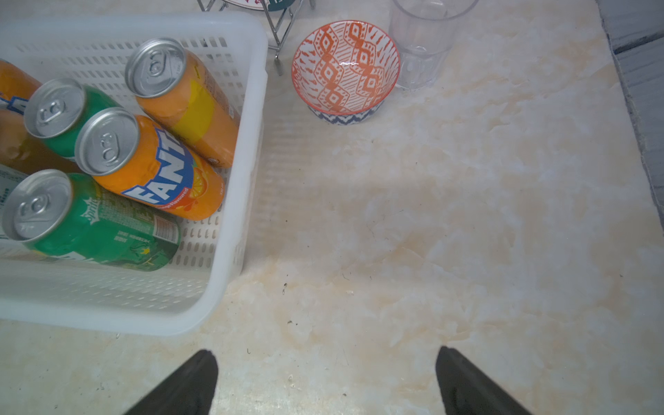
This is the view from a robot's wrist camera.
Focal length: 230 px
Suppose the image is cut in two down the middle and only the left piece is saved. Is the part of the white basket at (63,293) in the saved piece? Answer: yes
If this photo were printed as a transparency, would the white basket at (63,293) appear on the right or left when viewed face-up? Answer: left
